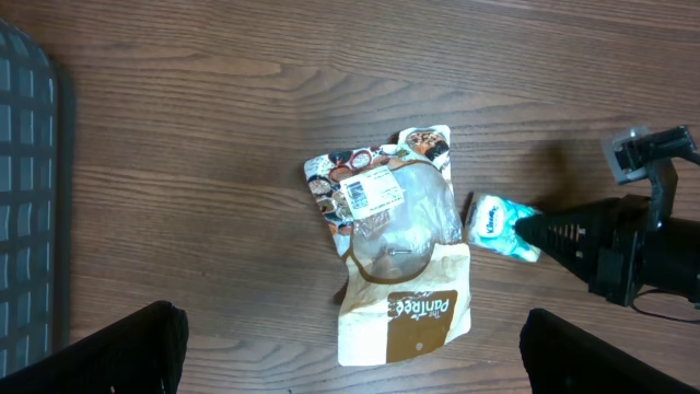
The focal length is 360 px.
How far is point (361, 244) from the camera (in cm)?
34.3
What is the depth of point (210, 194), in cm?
35.9
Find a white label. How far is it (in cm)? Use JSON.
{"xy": [373, 192], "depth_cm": 31.7}
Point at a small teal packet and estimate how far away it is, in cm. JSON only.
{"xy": [497, 212], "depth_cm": 33.3}
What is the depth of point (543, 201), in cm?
37.6
